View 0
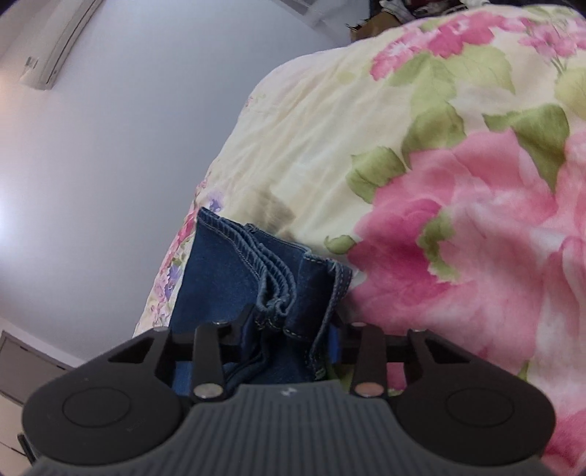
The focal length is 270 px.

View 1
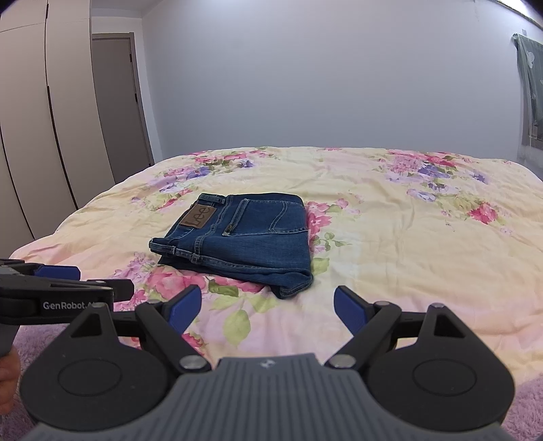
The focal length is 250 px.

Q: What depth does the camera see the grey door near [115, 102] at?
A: roughly 226.0 cm
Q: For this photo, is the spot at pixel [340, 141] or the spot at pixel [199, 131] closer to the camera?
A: the spot at pixel [340, 141]
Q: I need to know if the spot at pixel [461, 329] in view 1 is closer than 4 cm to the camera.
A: no
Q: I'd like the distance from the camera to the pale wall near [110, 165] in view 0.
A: roughly 152.5 cm
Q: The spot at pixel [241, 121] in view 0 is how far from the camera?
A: roughly 56.1 cm
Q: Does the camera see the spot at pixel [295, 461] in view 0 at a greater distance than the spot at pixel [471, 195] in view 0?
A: no
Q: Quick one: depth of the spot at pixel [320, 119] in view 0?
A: roughly 24.5 cm
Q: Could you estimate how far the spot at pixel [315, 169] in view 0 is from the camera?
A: roughly 22.1 cm
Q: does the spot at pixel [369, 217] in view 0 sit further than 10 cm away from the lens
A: yes
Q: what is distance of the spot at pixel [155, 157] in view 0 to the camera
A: roughly 159.4 cm
